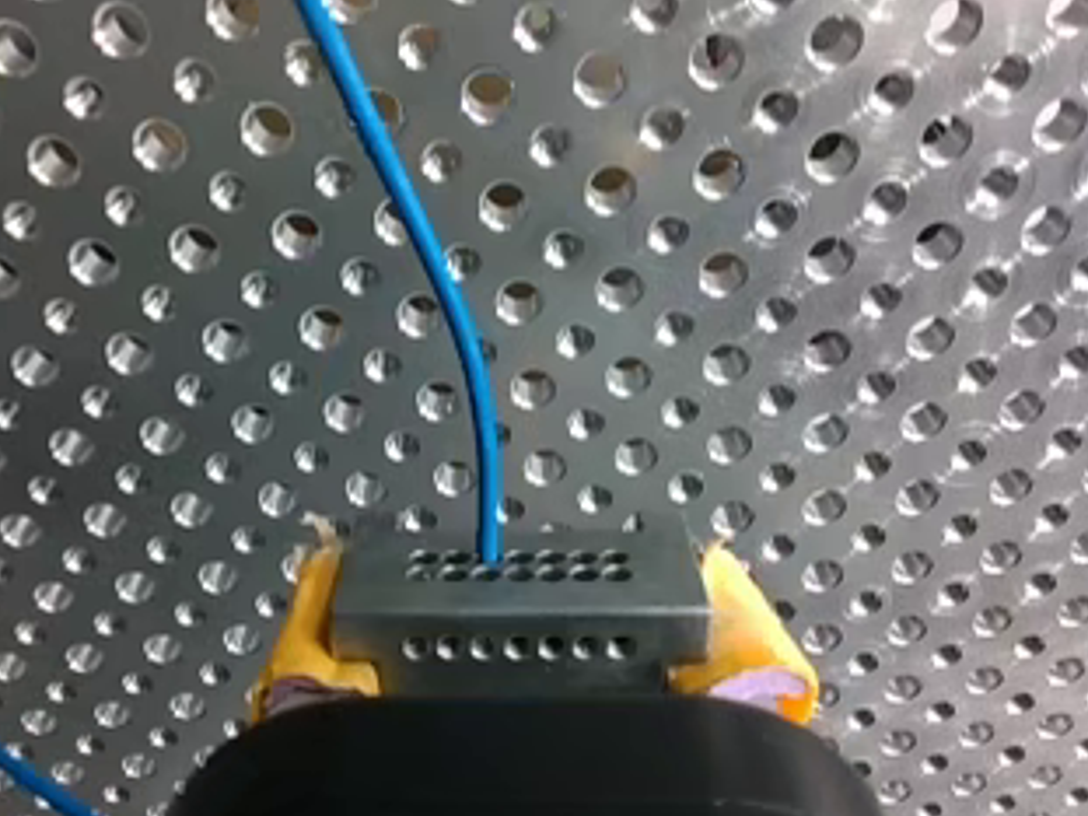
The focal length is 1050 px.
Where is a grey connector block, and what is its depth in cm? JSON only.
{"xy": [571, 621], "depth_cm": 11.5}
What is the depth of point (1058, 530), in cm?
24.1
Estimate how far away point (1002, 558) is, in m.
0.249
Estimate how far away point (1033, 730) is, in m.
0.278
